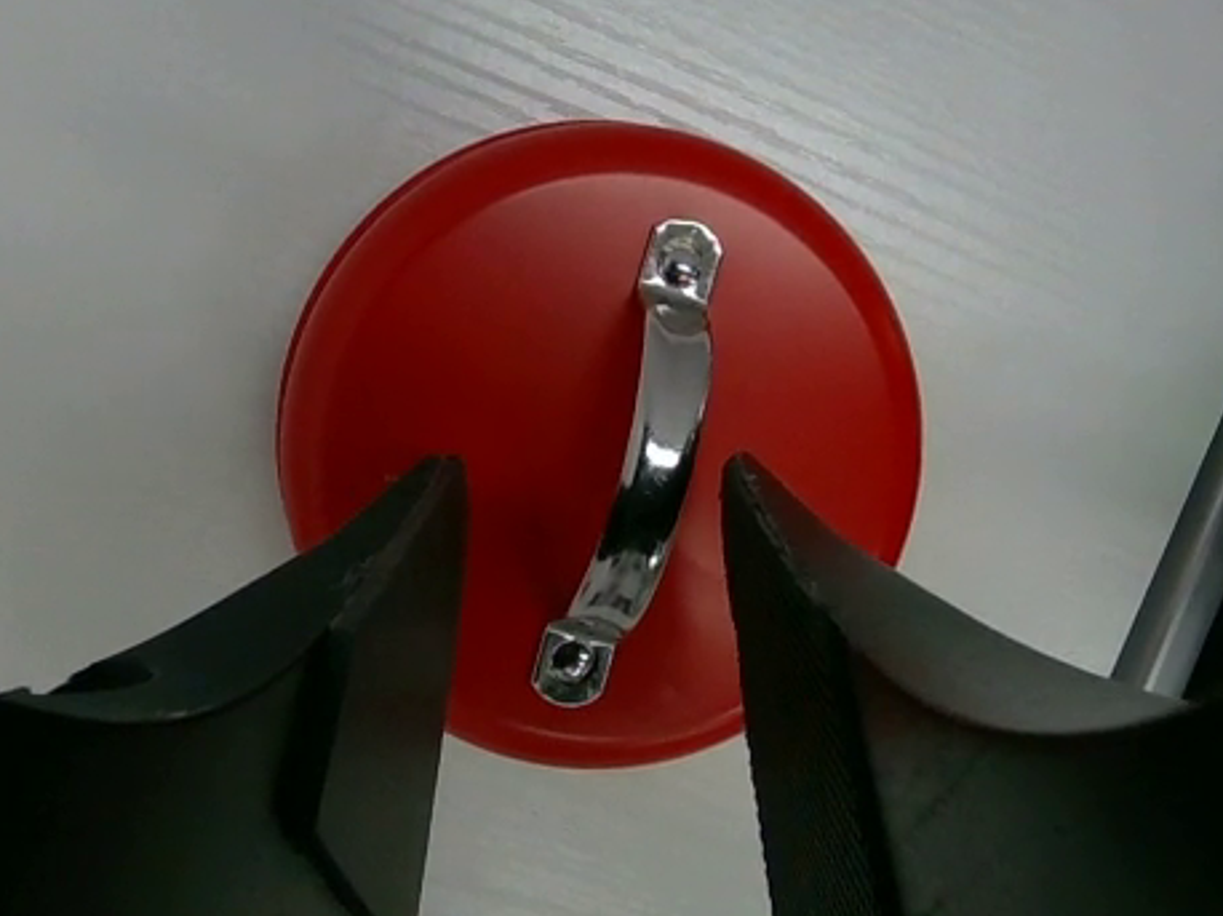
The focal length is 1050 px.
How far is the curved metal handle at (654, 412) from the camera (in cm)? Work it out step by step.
True size ≈ 7.8 cm
Endpoints: (577, 707), (704, 227)
Size in the image = √((704 − 577)² + (707 − 227)²) = 497 px
Distance from the camera = focal length × true size / size in the image = 1050 × 7.8 / 497 = 16.5 cm
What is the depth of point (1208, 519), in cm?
20.4
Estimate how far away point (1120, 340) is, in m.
0.20
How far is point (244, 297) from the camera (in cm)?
17.1
